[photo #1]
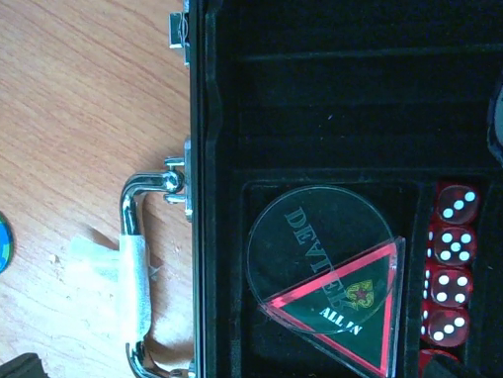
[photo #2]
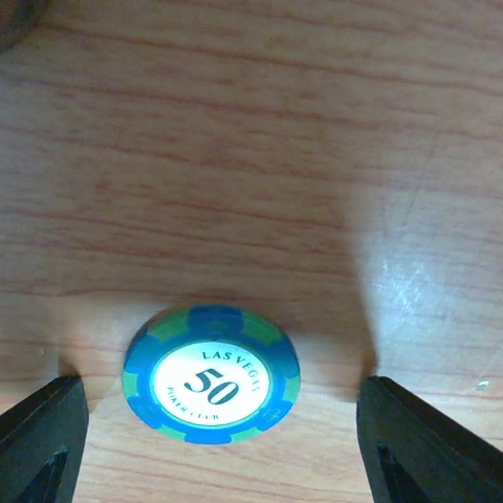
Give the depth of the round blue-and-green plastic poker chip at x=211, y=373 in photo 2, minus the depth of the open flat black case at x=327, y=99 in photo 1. -7.3 cm
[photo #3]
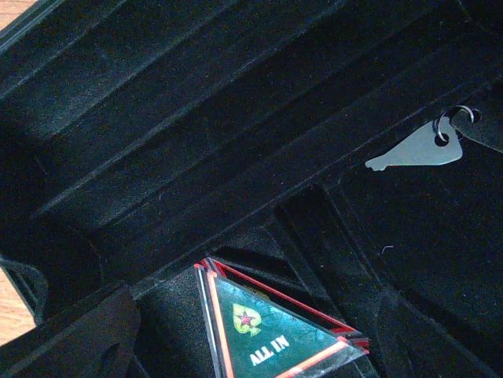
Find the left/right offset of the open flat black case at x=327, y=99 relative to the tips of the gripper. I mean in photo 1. right 3.8 cm
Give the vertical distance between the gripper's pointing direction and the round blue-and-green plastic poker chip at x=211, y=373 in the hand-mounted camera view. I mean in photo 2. up 1.1 cm
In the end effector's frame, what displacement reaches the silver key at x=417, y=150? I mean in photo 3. right 6.3 cm; up 3.3 cm; forward 4.5 cm
